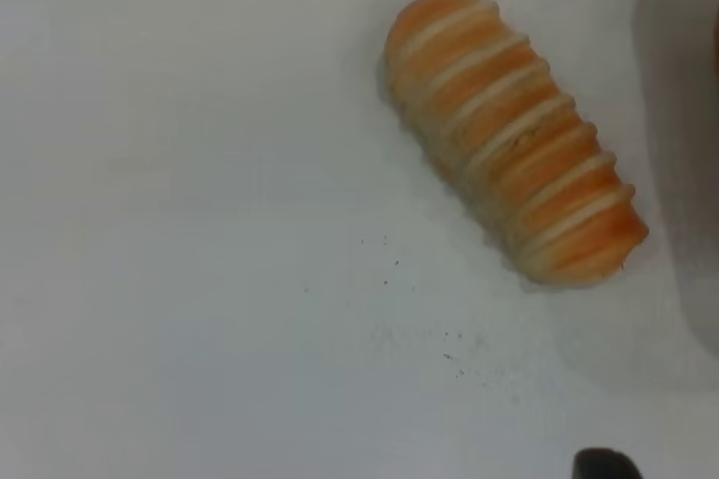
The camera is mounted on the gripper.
the bread real width (metres): 0.064
